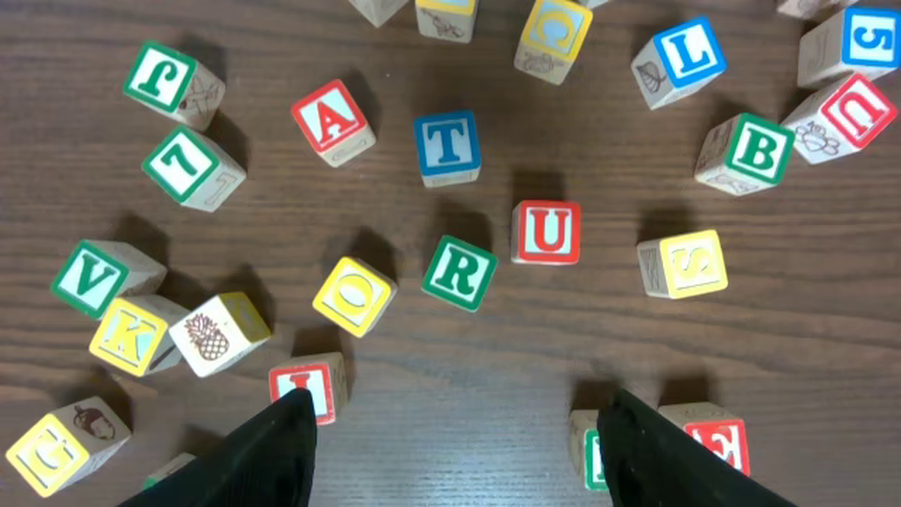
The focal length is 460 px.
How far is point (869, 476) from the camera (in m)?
0.250
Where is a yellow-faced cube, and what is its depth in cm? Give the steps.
Location: (680, 259)
Edge pixels: (677, 235), (688, 296)
Size in pixels = √((688 - 677)² + (296 - 235)²) = 62 px
True size ≈ 3.1 cm
Depth = focal length × true size / size in pixels = 460 × 3.1 / 62 = 23.0 cm
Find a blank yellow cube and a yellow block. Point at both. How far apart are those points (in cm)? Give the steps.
Blank yellow cube: at (133, 344), depth ≈ 22.1 cm
Yellow block: at (48, 455), depth ≈ 21.9 cm
Difference in the image plane ≈ 6.6 cm
Depth difference = 22.1 - 21.9 = 0.2 cm
Total distance = √(difference in the image plane² + depth difference²) = √(6.6² + 0.2²) = 6.6 cm
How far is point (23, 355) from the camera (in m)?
0.250
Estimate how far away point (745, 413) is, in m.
0.251
